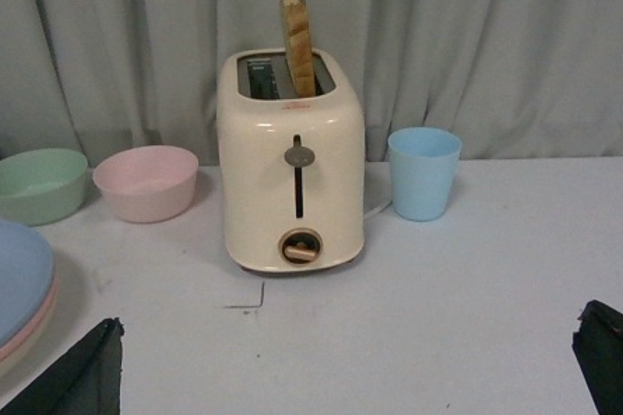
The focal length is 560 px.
**Question:** Can you tell how far the cream toaster at <291, 151> is from the camera in inches? No need to be exact. Number only.
**Answer:** 17

